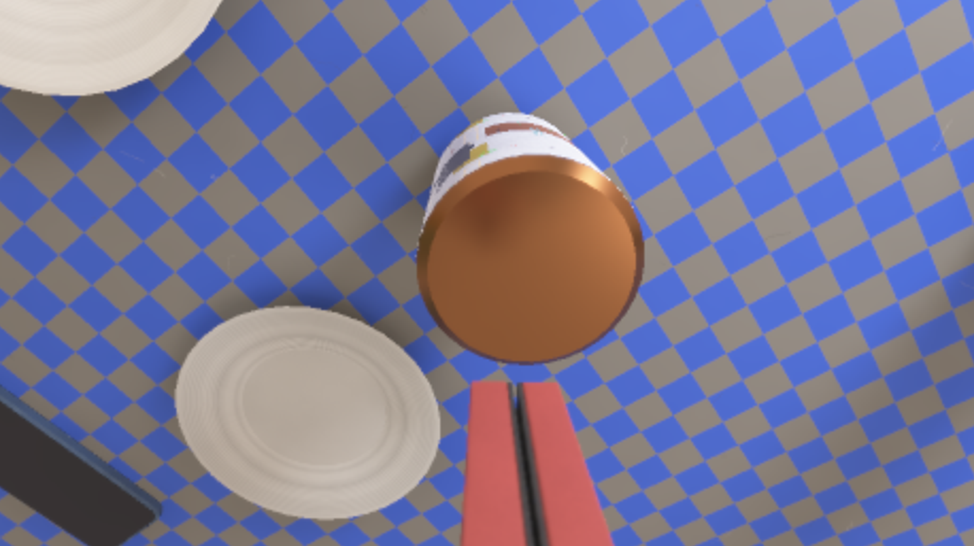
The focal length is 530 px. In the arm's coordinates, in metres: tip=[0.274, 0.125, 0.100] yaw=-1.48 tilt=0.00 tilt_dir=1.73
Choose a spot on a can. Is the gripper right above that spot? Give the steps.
Can: at (526, 245)
Going straight down, the gripper lands at: (497, 286)
Gap right in the picture ≈ 0.008 m
Gap up in the picture ≈ 0.014 m
Picture right, in the arm's axes = (cos(yaw), sin(yaw)) = (cos(-1.48), sin(-1.48)) = (0.091, -0.996)
Picture up, in the arm's axes = (-sin(yaw), cos(yaw)) = (0.996, 0.091)
Move = gap right * picture right + gap up * picture up = 0.008 * (0.091, -0.996) + 0.014 * (0.996, 0.091) = (0.015, -0.007) m
New position = tip + move = (0.274, 0.125) + (0.015, -0.007) = (0.289, 0.118) m
Distance to move = sqrt(0.015^2 + (-0.007)^2) = 0.017 m
Lined up (within 0.02 m)? 0.017 < 0.02, so yes
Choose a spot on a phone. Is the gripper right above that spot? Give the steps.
Phone: at (43, 466)
Going straight down, the gripper lands at: (497, 286)
Gap right in the picture ≈ -0.284 m
Gap up in the picture ≈ -0.179 m
Picture right, in the arm's axes = (cos(yaw), sin(yaw)) = (cos(-1.48), sin(-1.48)) = (0.091, -0.996)
Picture up, in the arm's axes = (-sin(yaw), cos(yaw)) = (0.996, 0.091)
Move = gap right * picture right + gap up * picture up = -0.284 * (0.091, -0.996) + (-0.179) * (0.996, 0.091) = (-0.204, 0.267) m
New position = tip + move = (0.274, 0.125) + (-0.204, 0.267) = (0.070, 0.392) m
Distance to move = sqrt((-0.204)^2 + 0.267^2) = 0.336 m
Lined up (within 0.02 m)? 0.336 >= 0.02, so no
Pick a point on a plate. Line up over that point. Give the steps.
Plate: at (307, 413)
Going straight down, the gripper lands at: (497, 286)
Gap right in the picture ≈ -0.108 m
Gap up in the picture ≈ -0.136 m
Picture right, in the arm's axes = (cos(yaw), sin(yaw)) = (cos(-1.48), sin(-1.48)) = (0.091, -0.996)
Picture up, in the arm's axes = (-sin(yaw), cos(yaw)) = (0.996, 0.091)
Move = gap right * picture right + gap up * picture up = -0.108 * (0.091, -0.996) + (-0.136) * (0.996, 0.091) = (-0.145, 0.095) m
New position = tip + move = (0.274, 0.125) + (-0.145, 0.095) = (0.129, 0.220) m
Distance to move = sqrt((-0.145)^2 + 0.095^2) = 0.173 m
Lined up before moving (within 0.02 m)? 0.173 >= 0.02, so no
